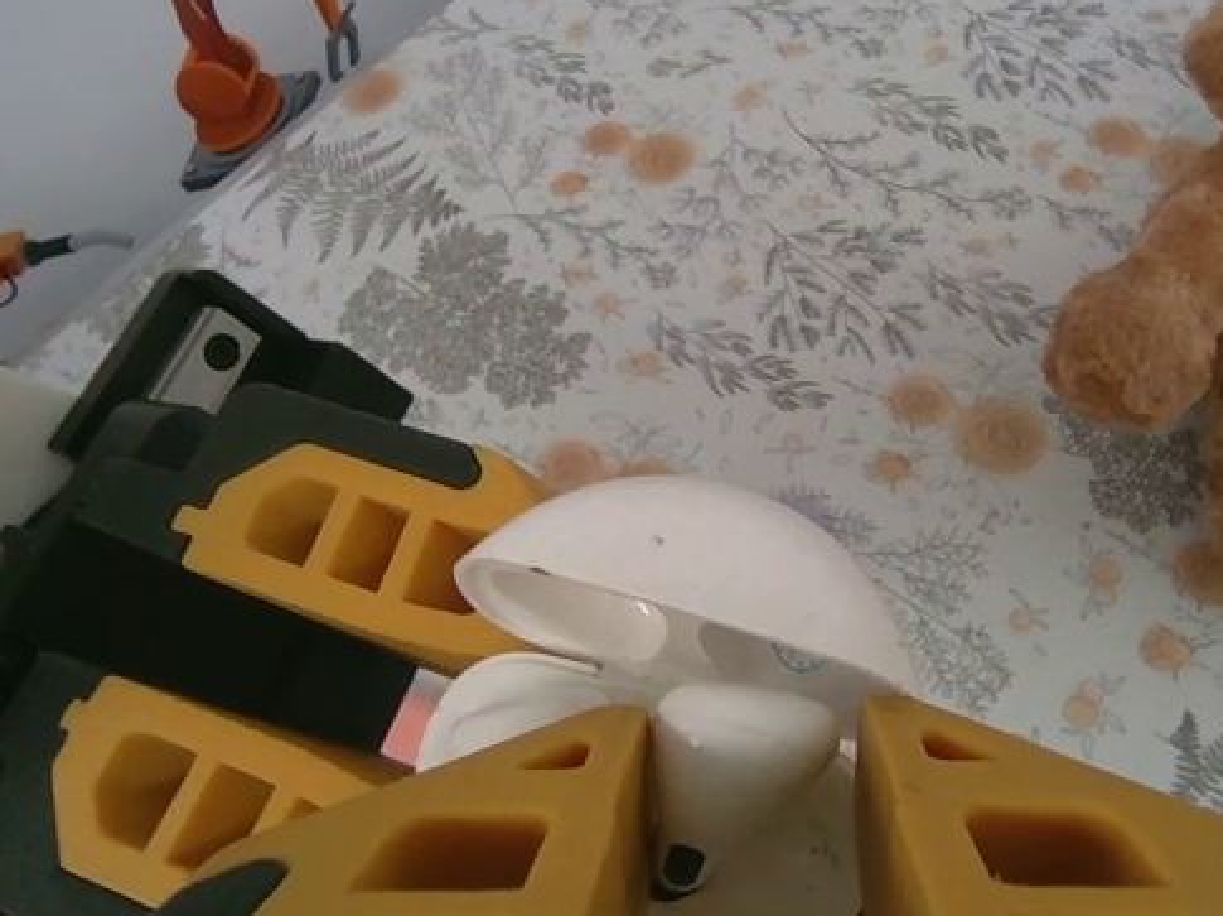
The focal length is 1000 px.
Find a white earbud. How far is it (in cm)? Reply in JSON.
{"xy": [737, 748], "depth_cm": 8.7}
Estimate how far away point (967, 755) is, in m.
0.08
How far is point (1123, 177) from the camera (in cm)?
53.2
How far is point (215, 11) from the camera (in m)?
0.65
